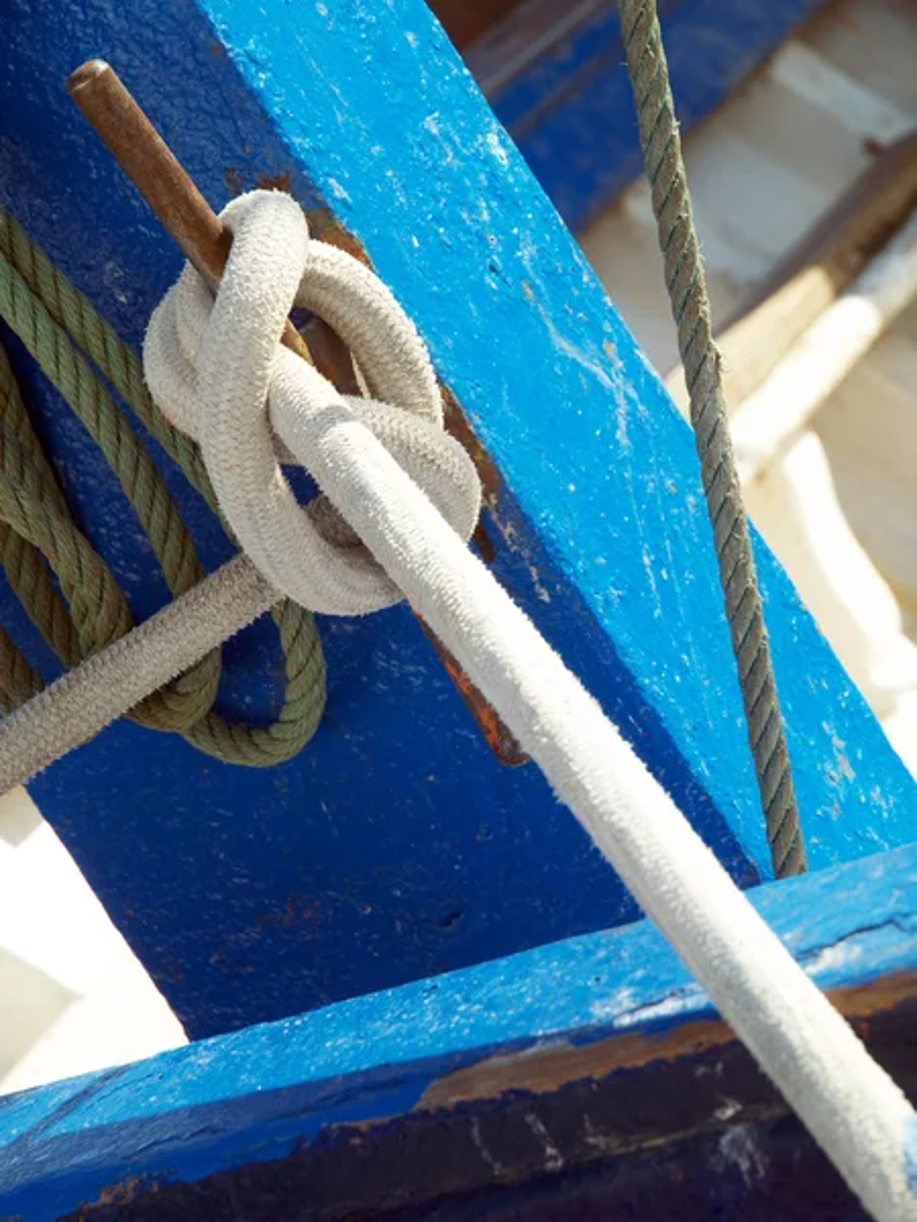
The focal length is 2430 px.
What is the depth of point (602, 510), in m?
0.935
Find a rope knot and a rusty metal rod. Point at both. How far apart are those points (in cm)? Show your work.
Rope knot: at (298, 404), depth ≈ 77.3 cm
Rusty metal rod: at (208, 261), depth ≈ 80.9 cm
Gap across the image ≈ 6.0 cm
Depth gap = 80.9 − 77.3 = 3.6 cm
Distance = √(gap across the image² + depth gap²) = √(6.0² + 3.6²) = 7.0 cm
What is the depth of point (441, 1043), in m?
0.768
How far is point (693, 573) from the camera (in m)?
0.981
